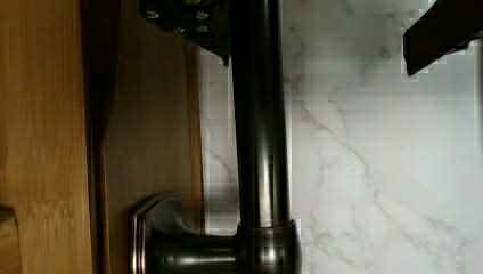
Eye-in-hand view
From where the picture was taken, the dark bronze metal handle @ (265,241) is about 140 mm away.
